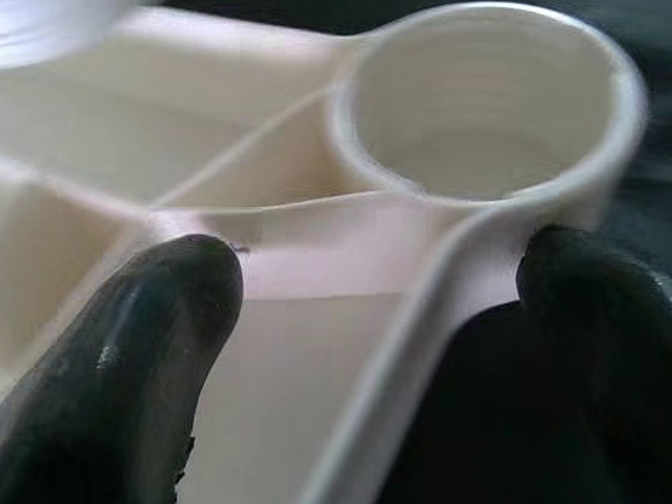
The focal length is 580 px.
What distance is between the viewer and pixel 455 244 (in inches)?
3.69

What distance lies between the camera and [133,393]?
0.062 meters

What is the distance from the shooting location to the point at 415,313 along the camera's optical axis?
94 mm

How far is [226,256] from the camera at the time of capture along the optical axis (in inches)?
3.81

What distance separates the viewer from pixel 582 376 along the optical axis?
0.083m

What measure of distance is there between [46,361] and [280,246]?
52 millimetres

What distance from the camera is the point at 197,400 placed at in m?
0.085

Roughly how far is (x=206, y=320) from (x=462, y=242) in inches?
1.67

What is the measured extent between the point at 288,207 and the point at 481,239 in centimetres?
3.5

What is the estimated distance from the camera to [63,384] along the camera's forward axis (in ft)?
0.195

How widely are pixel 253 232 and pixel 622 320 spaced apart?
6.4 centimetres

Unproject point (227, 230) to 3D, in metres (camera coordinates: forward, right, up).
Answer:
(0.107, -0.020, 0.004)

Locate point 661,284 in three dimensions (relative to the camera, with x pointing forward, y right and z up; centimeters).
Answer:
(6.9, 3.9, -0.4)

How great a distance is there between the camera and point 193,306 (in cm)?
8.1

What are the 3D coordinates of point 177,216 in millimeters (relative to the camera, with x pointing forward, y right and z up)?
(110, -30, 7)

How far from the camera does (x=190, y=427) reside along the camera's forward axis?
0.082 m
